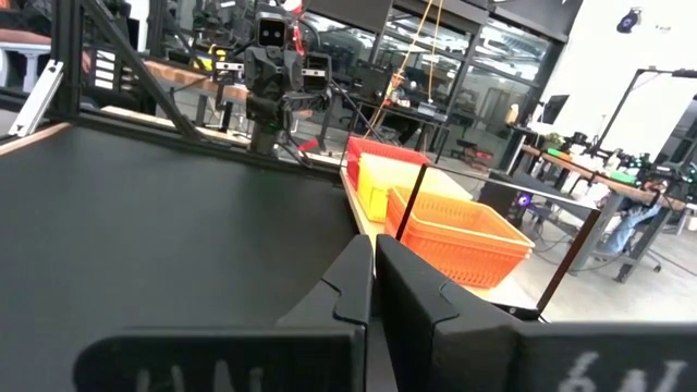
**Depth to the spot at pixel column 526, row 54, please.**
4.444 metres.

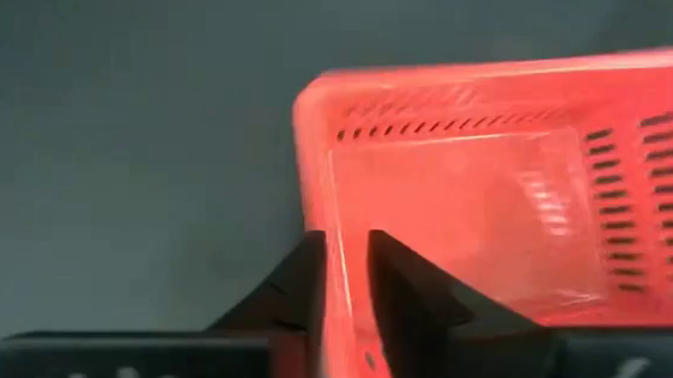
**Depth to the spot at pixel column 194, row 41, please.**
0.178 metres.

